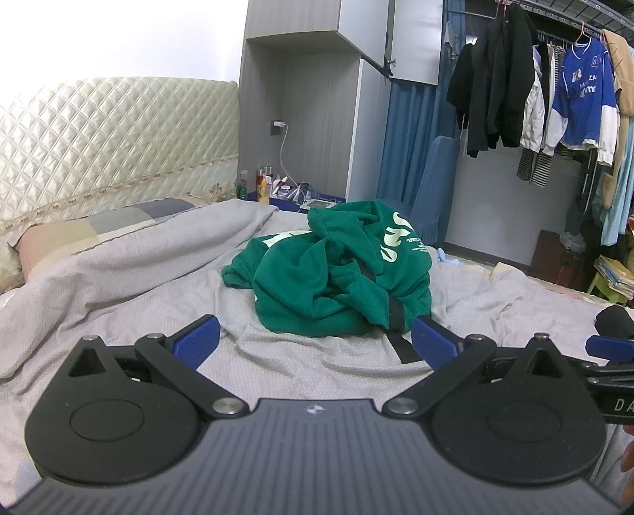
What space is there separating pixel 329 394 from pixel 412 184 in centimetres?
214.4

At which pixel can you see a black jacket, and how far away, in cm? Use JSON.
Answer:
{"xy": [491, 82], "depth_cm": 109.9}

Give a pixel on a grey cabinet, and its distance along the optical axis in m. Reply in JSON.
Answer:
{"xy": [317, 99], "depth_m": 1.531}

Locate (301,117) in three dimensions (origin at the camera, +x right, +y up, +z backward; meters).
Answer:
(-0.104, 0.765, -1.610)

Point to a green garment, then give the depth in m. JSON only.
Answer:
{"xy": [337, 277], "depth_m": 0.579}

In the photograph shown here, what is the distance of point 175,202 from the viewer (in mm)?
916

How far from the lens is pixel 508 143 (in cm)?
126.2

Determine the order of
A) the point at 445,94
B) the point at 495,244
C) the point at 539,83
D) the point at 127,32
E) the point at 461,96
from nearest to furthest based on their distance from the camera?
the point at 127,32, the point at 539,83, the point at 461,96, the point at 445,94, the point at 495,244

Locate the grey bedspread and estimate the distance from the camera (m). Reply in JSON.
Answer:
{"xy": [118, 285], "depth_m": 0.519}

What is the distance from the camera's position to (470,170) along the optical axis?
2120 millimetres

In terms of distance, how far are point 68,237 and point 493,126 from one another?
173.4 cm

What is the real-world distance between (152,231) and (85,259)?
211 millimetres

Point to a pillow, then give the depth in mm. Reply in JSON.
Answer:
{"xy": [79, 234], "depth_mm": 594}

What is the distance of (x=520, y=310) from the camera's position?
23.11 inches

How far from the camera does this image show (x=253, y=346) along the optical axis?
46.4 cm

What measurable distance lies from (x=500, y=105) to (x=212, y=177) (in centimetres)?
143.3

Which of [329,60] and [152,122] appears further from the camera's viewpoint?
[329,60]

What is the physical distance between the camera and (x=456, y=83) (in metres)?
1.578

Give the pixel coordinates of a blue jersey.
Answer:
[583,103]

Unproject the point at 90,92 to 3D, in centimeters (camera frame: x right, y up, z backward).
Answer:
(-72.8, 49.6, -62.8)

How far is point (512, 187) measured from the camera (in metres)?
2.010

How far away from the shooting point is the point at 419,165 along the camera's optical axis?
2.190 meters

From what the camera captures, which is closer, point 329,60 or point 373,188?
point 329,60
